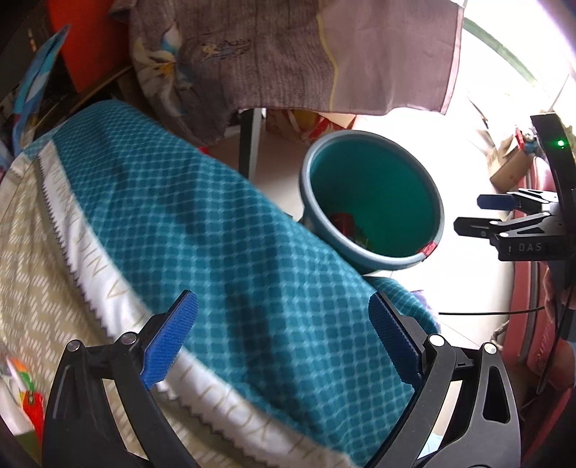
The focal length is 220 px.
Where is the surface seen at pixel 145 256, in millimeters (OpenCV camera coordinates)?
(-115, 19, 162)

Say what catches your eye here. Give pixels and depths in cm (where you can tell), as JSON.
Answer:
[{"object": "teal checked blanket", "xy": [216, 230], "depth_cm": 18.9}, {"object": "red soda can", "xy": [342, 221]}, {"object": "table leg", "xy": [248, 144], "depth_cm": 53.3}]

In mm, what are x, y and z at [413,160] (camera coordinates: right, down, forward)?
(228, -126, 316)

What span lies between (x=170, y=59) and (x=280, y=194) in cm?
56.5

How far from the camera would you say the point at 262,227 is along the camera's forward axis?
0.624ft

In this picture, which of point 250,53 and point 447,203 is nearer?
point 250,53

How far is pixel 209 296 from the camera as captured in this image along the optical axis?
0.513 ft

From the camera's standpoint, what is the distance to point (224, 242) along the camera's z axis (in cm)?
18.4

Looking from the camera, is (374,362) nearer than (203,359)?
No

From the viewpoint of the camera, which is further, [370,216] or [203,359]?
[370,216]

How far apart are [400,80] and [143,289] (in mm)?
655

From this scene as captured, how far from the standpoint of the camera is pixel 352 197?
0.434 m

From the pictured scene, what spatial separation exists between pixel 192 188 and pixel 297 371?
0.183 metres

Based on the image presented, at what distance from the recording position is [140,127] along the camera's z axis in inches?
9.08

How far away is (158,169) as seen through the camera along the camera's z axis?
0.207m

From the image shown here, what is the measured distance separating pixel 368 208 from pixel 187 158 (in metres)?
0.366

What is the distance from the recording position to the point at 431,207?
0.296 m

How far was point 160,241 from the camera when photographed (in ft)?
0.565
